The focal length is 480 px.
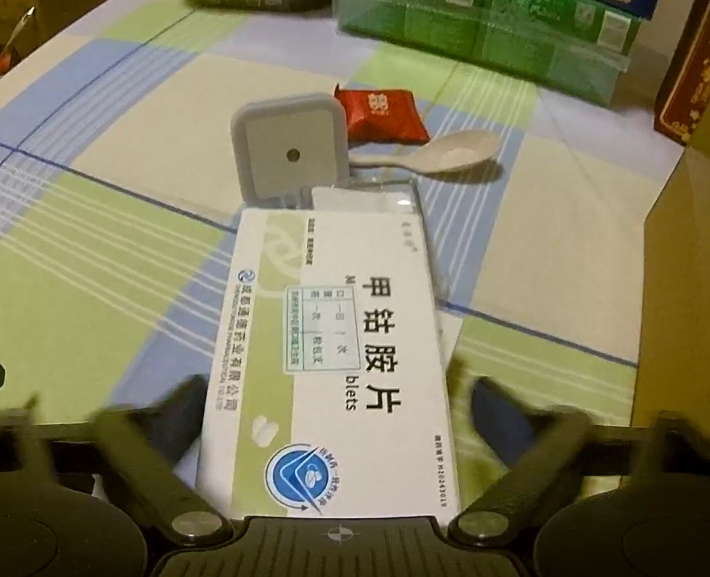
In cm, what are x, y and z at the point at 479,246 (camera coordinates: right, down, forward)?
(7.4, -2.4, 28.2)

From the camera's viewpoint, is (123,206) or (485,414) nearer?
(485,414)

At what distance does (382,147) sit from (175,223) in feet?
0.48

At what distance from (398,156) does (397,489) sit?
0.819 ft

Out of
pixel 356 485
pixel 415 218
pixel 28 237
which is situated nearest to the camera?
pixel 356 485

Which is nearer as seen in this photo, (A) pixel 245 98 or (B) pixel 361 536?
(B) pixel 361 536

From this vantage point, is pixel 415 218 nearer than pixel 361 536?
No

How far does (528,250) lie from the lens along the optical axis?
28.3 centimetres

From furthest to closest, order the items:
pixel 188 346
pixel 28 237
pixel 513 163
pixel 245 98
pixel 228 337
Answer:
pixel 245 98 → pixel 513 163 → pixel 28 237 → pixel 188 346 → pixel 228 337

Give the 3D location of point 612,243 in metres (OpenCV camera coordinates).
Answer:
(0.169, -0.028, 0.289)

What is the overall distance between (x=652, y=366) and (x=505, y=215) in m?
0.13

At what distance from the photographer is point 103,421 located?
0.09m

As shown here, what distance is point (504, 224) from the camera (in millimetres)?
294

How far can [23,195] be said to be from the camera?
29.2cm

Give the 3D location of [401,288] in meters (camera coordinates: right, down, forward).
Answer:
(0.014, 0.000, 0.151)

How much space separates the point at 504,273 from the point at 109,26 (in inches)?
18.95

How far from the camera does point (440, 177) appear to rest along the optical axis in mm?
313

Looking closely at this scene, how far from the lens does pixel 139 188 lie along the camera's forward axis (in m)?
0.30

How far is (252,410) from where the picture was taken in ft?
0.40

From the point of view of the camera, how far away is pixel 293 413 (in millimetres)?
121

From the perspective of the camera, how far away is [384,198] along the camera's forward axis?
0.841 ft

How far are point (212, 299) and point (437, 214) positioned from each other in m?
0.14
